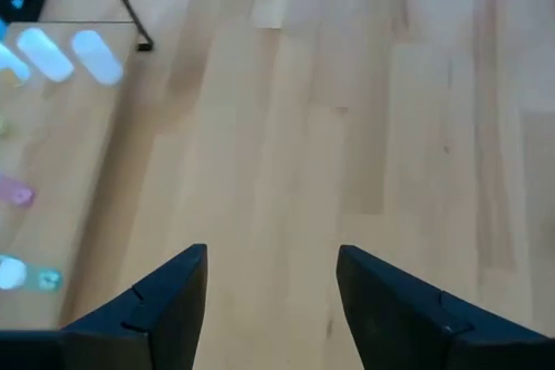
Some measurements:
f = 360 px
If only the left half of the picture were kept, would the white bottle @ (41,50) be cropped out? No
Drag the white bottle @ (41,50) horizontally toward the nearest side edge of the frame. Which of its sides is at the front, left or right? Left
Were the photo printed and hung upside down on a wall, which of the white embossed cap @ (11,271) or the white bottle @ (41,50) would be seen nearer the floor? The white bottle
